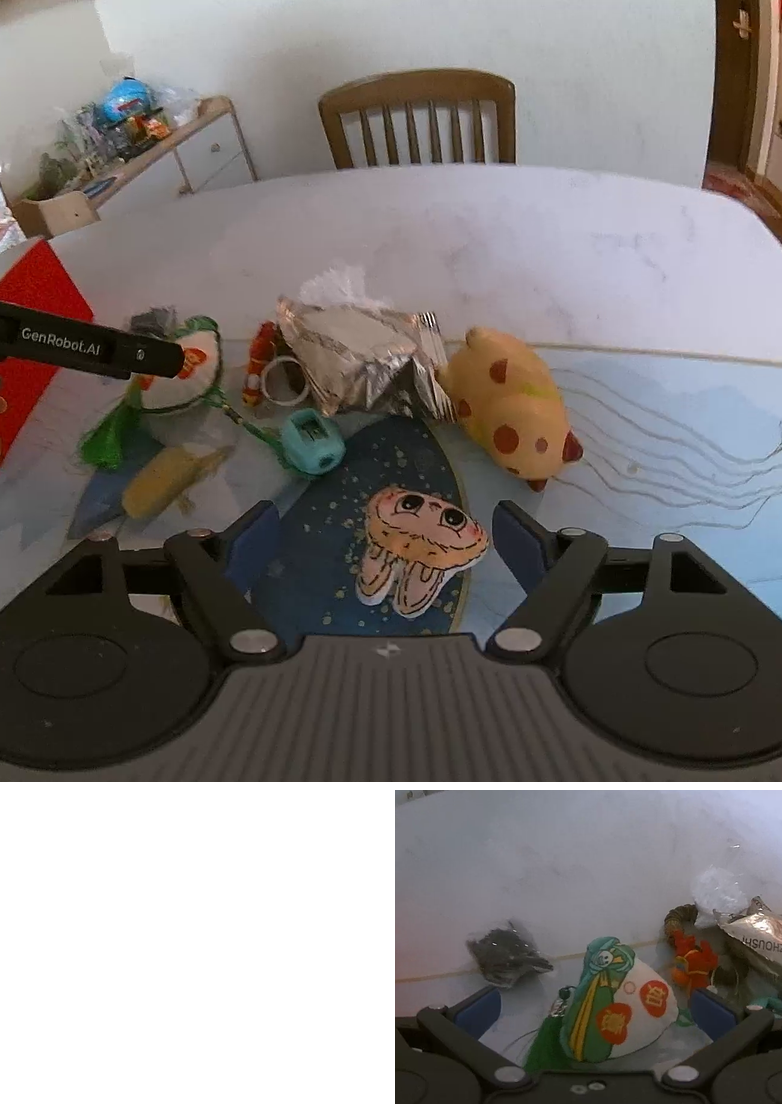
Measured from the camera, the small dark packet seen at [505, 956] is 0.191 meters away.
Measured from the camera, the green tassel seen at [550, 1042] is 0.180 meters away.
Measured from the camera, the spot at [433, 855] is 0.280 meters away.
